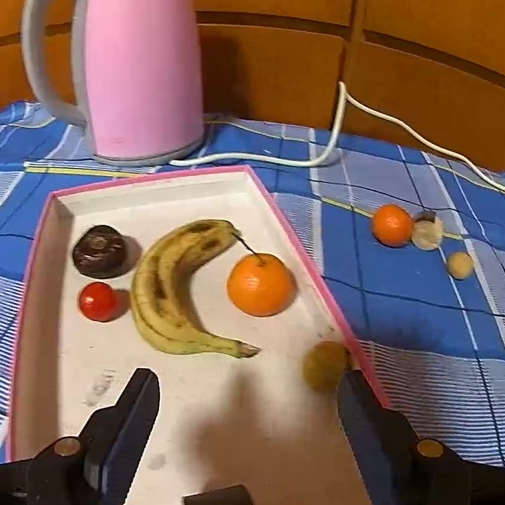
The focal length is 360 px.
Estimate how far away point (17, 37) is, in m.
0.434
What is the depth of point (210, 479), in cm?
16.0
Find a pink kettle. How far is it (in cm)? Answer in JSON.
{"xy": [133, 42], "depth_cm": 27.9}
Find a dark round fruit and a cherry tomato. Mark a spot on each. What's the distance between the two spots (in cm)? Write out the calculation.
Dark round fruit: pixel (97, 253), depth ≈ 23.9 cm
Cherry tomato: pixel (97, 297), depth ≈ 21.3 cm
Difference in the image plane ≈ 3.2 cm
Depth difference = 23.9 - 21.3 = 2.6 cm
Total distance = √(difference in the image plane² + depth difference²) = √(3.2² + 2.6²) = 4.1 cm
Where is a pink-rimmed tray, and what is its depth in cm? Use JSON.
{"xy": [235, 420], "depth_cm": 18.5}
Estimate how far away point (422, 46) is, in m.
0.399
